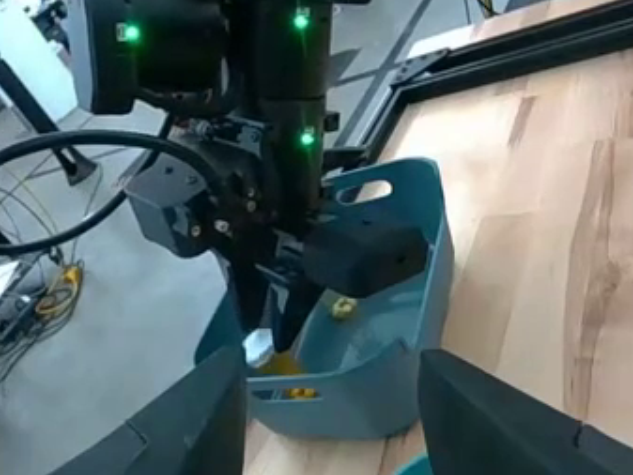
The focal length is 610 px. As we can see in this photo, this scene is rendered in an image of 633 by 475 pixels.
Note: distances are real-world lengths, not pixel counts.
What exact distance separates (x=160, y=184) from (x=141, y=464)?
254mm

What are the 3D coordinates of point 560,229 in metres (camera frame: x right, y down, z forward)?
(0.171, -0.005, 0.440)

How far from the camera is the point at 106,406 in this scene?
1.99 m

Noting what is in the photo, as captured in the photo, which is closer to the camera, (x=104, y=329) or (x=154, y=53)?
(x=154, y=53)

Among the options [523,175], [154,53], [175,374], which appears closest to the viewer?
[154,53]

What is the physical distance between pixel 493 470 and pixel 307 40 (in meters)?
0.26

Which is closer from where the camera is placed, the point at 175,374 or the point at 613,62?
the point at 613,62

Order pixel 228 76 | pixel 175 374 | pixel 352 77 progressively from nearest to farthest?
pixel 228 76 → pixel 175 374 → pixel 352 77

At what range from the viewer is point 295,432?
0.38 meters

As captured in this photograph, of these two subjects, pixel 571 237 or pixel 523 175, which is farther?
pixel 523 175

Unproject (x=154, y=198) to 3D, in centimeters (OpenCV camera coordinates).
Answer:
(-7.9, -1.9, 29.4)

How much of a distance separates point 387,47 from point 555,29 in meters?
2.69

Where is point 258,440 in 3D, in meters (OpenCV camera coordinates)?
(-0.041, 0.141, 0.415)

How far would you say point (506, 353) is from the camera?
378mm

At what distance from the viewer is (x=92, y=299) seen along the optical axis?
2.65m

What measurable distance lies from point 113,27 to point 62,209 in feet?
12.23

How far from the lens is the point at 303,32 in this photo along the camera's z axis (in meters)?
0.30

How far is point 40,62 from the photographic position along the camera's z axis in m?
4.44

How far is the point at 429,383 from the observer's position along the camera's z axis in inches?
3.92

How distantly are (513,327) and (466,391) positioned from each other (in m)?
0.32

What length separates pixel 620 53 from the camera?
58.4 centimetres

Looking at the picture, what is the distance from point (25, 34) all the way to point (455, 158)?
4.60 m

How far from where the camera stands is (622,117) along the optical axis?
1.663 feet
